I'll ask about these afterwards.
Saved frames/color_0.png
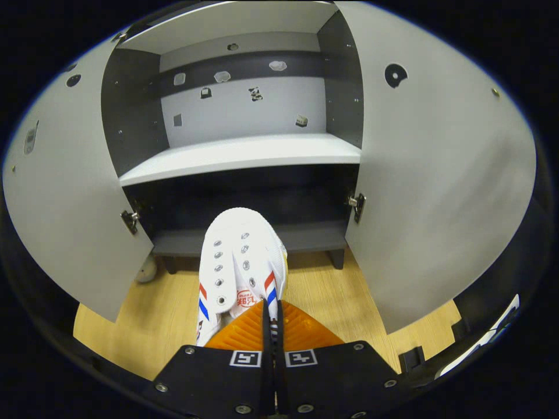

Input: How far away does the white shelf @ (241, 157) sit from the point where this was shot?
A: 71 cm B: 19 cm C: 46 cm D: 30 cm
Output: D
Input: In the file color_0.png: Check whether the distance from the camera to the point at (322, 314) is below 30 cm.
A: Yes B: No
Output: B
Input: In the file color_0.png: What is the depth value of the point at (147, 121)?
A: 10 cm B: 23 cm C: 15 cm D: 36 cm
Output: D
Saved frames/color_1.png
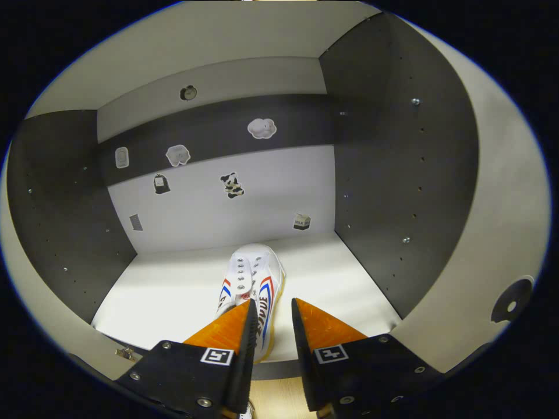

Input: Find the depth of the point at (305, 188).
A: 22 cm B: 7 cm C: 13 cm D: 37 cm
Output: D
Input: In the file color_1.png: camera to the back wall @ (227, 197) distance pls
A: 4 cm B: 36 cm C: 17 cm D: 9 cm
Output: B
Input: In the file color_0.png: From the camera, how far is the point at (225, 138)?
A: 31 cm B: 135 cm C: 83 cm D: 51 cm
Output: D
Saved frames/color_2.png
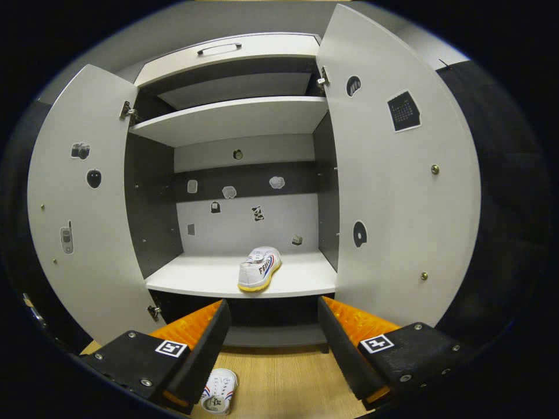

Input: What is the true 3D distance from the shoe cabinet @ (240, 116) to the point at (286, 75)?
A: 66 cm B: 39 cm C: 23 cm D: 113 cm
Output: C
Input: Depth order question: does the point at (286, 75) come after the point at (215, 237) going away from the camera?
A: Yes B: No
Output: B
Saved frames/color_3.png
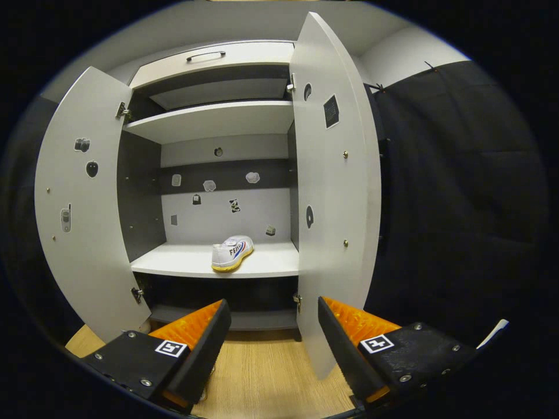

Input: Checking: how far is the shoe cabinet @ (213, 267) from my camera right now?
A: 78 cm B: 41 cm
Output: B
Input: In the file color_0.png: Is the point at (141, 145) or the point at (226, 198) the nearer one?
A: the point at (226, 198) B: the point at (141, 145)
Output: B
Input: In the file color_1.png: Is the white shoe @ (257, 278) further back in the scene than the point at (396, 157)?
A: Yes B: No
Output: A
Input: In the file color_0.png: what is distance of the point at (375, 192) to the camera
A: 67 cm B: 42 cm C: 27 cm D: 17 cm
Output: C
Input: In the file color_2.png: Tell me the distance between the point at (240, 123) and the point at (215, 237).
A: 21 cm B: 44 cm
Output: B
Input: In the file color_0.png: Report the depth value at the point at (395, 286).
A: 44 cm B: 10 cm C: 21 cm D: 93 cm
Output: C
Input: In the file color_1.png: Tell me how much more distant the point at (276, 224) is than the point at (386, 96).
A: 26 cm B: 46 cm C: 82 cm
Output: A
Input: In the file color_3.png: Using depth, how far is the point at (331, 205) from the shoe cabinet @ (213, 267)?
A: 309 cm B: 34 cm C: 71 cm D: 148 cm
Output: B
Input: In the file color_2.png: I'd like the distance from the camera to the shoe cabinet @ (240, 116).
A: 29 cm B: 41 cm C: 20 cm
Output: B
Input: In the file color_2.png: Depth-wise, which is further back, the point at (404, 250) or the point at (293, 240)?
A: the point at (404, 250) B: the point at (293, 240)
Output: B
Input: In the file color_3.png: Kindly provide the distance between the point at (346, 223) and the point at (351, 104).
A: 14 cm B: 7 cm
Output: A
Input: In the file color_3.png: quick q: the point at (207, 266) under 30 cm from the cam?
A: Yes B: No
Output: B
